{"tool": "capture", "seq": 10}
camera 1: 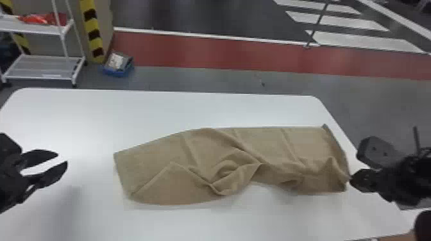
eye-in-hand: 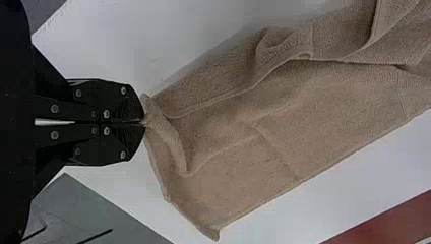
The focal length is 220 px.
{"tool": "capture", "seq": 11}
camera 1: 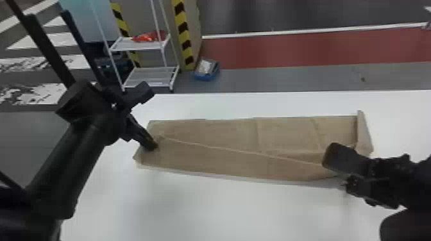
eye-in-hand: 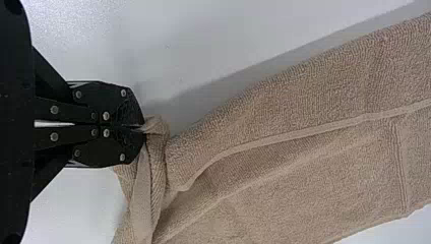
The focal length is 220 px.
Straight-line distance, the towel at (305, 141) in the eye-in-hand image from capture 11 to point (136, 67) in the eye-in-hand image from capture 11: 19 centimetres.
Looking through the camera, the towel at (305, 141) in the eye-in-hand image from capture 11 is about 24 centimetres away.
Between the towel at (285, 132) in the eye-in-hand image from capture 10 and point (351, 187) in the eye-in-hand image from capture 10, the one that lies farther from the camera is point (351, 187) in the eye-in-hand image from capture 10.
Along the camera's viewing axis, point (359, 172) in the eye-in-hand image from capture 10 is 39 centimetres out.
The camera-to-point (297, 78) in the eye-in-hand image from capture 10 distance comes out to 28 centimetres.
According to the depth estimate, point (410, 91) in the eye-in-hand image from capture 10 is 30 centimetres from the camera.
